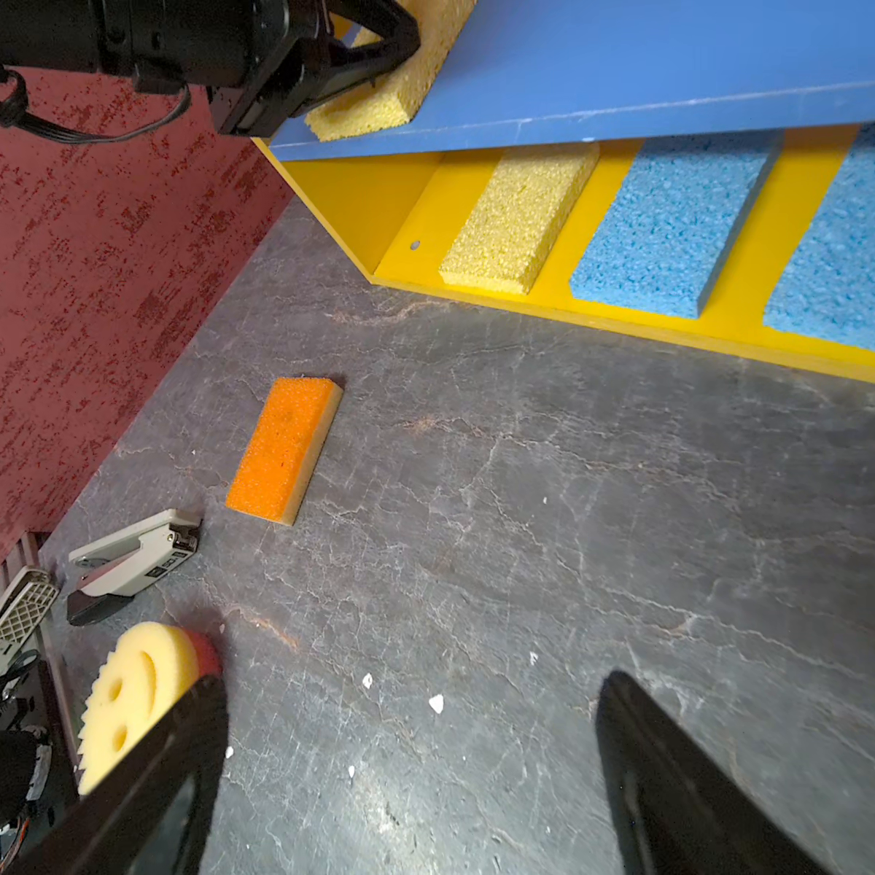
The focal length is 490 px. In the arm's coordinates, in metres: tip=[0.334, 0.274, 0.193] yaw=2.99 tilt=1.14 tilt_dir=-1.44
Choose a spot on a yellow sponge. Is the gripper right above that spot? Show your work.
Yellow sponge: pixel (521, 216)
Where the gripper would land: (610, 756)
Gap right in the picture ≈ 0.016 m (measured in the arm's xy plane; from this camera angle, the point appears left of the landing spot)
Gap up in the picture ≈ 0.310 m
Picture right, in the arm's axes = (cos(yaw), sin(yaw)) = (cos(2.99), sin(2.99)) = (-0.989, 0.151)
Picture up, in the arm's axes = (-sin(yaw), cos(yaw)) = (-0.151, -0.989)
Move = gap right × picture right + gap up × picture up = 0.016 × (-0.989, 0.151) + 0.310 × (-0.151, -0.989) = (-0.063, -0.304) m
New position = tip + move = (0.334, 0.274) + (-0.063, -0.304) = (0.271, -0.030) m
Distance to move = √((-0.063)² + (-0.304)²) = 0.310 m
Lined up (within 0.02 m)? 0.310 ≥ 0.02, so no
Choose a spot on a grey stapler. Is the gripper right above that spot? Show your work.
Grey stapler: pixel (135, 557)
Where the gripper would land: (610, 756)
Gap right in the picture ≈ -0.364 m
Gap up in the picture ≈ 0.143 m
Picture right, in the arm's axes = (cos(yaw), sin(yaw)) = (cos(2.99), sin(2.99)) = (-0.989, 0.151)
Picture up, in the arm's axes = (-sin(yaw), cos(yaw)) = (-0.151, -0.989)
Move = gap right × picture right + gap up × picture up = -0.364 × (-0.989, 0.151) + 0.143 × (-0.151, -0.989) = (0.338, -0.196) m
New position = tip + move = (0.334, 0.274) + (0.338, -0.196) = (0.672, 0.078) m
Distance to move = √(0.338² + (-0.196)²) = 0.391 m
Lined up (within 0.02 m)? 0.391 ≥ 0.02, so no
